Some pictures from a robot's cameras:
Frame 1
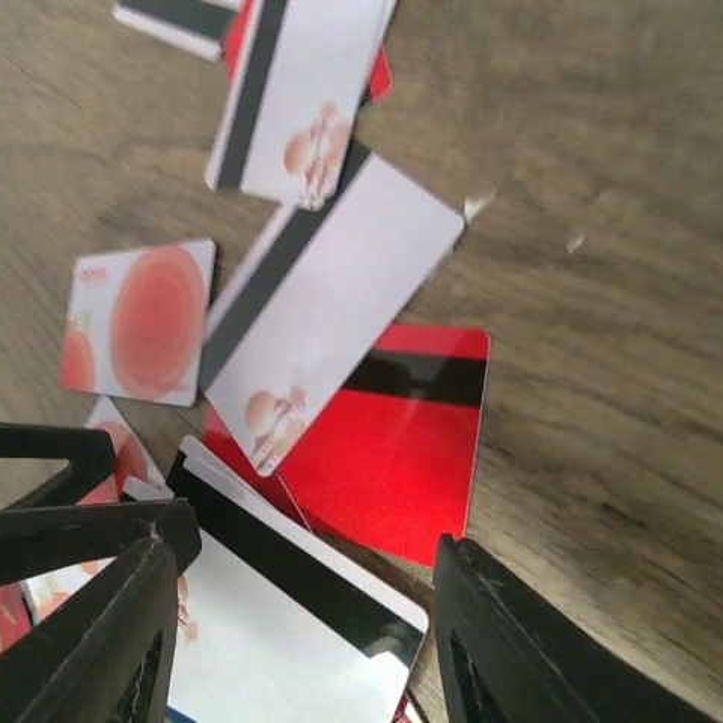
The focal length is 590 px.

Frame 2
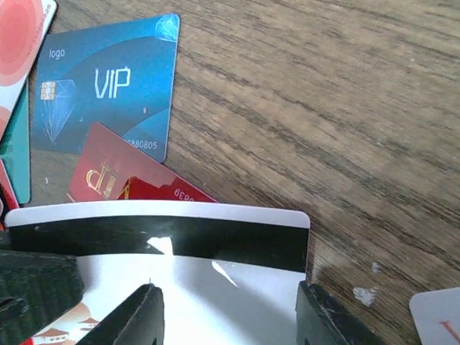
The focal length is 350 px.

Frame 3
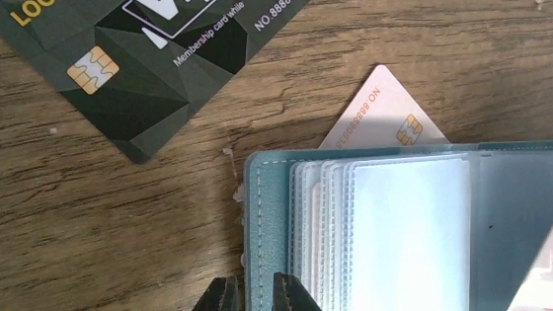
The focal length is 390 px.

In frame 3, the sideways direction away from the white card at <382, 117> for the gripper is left.
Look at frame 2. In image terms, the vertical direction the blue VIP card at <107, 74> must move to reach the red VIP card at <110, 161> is down.
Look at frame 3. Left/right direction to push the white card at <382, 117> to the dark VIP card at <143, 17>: left.
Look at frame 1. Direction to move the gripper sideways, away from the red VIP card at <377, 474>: left.
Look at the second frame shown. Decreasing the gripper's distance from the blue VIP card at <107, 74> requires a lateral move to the left.
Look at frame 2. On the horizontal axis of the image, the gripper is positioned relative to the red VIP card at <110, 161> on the right.
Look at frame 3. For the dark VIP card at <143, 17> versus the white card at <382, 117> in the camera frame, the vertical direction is up.
